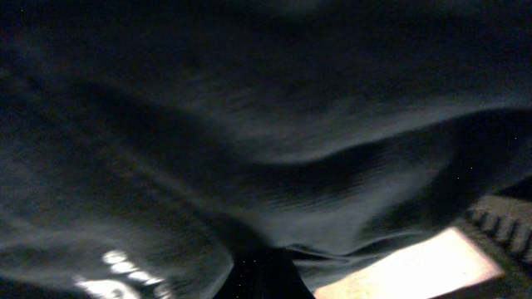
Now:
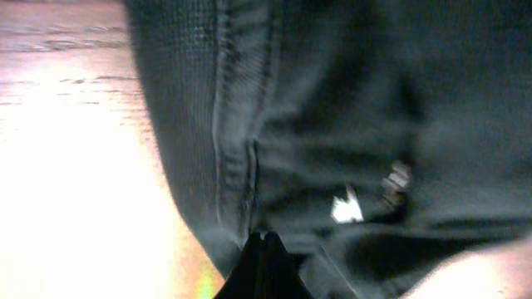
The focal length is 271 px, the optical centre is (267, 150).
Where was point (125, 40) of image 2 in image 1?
out of view
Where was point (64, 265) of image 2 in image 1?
out of view
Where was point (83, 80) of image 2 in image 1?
out of view
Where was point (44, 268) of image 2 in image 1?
out of view
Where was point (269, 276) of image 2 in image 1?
on the gripper
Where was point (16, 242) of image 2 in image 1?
out of view
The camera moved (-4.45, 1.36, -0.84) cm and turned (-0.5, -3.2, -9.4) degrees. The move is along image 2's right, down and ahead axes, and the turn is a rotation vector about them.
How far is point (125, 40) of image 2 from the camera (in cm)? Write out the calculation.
In image 1: out of view, so can't triangulate
Depth by eye: about 7.1 cm
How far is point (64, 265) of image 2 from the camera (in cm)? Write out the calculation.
In image 1: out of view, so can't triangulate
Depth by eye: about 15.1 cm
